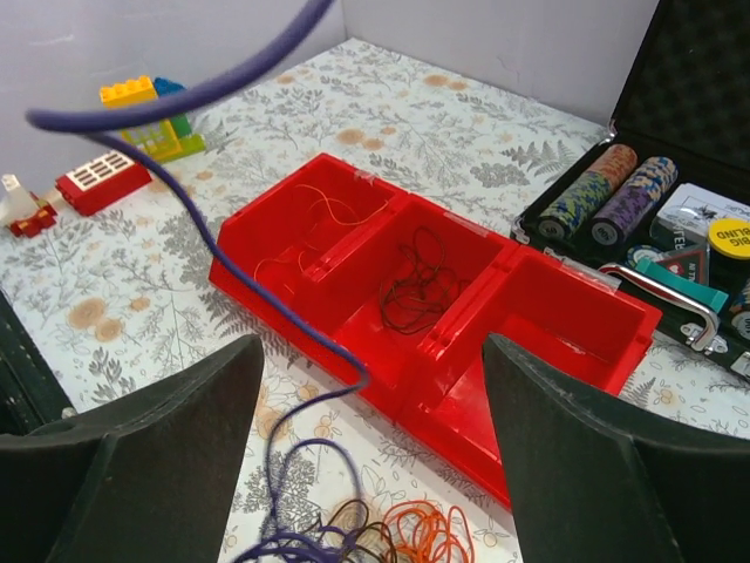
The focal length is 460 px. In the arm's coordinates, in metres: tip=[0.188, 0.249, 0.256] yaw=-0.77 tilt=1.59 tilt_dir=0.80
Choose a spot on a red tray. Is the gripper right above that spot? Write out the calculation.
Red tray: at (329, 269)
Where the gripper would land: (400, 534)
Error right in the image ≈ -0.051 m
Error up in the image ≈ 0.185 m
Image right, in the arm's axes = (cos(yaw), sin(yaw)) = (cos(-0.77), sin(-0.77)) = (0.718, -0.696)
Image up, in the arm's axes = (-sin(yaw), cos(yaw)) = (0.696, 0.718)
Move = error right * image right + error up * image up = -0.051 * (0.718, -0.696) + 0.185 * (0.696, 0.718) = (0.092, 0.168) m
New position = tip + move = (0.188, 0.249) + (0.092, 0.168) = (0.280, 0.417) m
Length of the move = sqrt(0.092^2 + 0.168^2) = 0.192 m
Lined up (within 0.02 m)? 0.192 >= 0.02, so no
